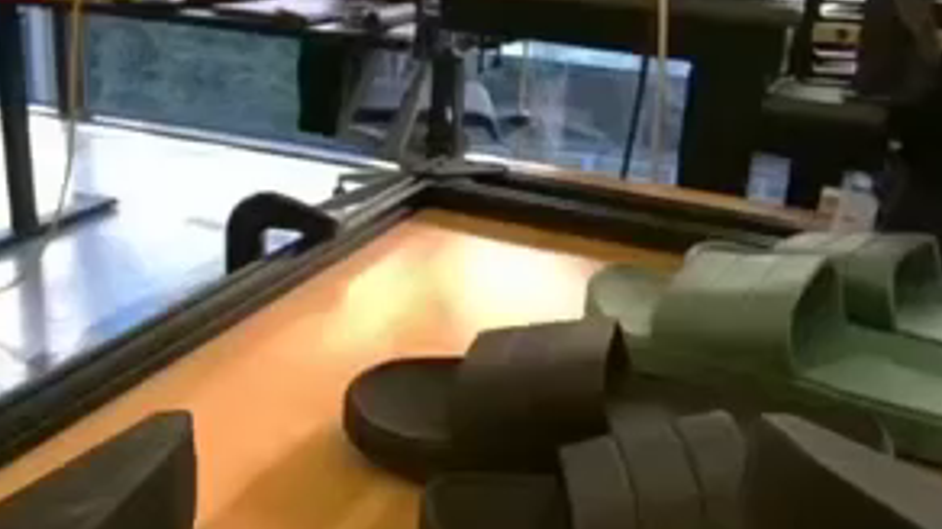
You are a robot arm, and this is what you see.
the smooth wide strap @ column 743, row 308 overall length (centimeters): 10.3
